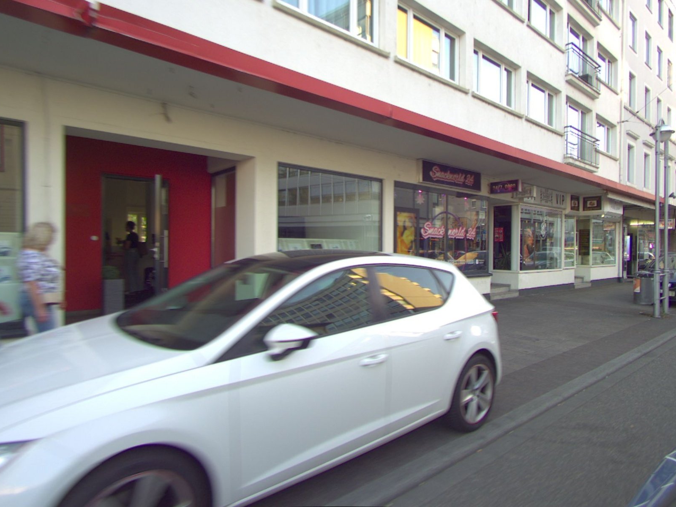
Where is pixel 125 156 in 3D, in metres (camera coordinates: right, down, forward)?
(-3.72, -1.64, 7.34)

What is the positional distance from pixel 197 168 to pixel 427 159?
493 centimetres

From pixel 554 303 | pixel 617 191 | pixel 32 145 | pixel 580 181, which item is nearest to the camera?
pixel 32 145

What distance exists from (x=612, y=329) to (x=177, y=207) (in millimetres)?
8417

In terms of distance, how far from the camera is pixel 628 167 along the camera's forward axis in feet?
62.9

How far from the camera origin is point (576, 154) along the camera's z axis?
1473cm

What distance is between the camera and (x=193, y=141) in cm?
616

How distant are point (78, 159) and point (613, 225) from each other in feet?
66.5

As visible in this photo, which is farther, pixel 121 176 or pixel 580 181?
pixel 580 181

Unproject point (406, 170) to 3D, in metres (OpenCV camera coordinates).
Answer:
(1.50, -1.74, 9.16)

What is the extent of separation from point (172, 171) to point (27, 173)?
3.07m

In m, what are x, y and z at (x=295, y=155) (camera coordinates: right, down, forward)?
(-0.74, -1.65, 7.30)

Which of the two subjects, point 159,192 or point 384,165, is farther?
point 384,165

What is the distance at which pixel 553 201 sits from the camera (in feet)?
45.1

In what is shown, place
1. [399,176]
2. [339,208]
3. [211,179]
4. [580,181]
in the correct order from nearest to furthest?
[211,179], [399,176], [339,208], [580,181]

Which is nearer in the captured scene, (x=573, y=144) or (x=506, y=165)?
(x=506, y=165)

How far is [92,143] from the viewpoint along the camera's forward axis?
6999mm

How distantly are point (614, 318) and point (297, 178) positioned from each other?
811cm

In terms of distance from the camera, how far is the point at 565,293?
44.0 feet

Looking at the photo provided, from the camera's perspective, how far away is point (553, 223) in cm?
1449

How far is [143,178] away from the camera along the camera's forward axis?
298 inches

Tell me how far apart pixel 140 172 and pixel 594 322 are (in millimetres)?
9151

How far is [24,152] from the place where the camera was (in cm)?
487
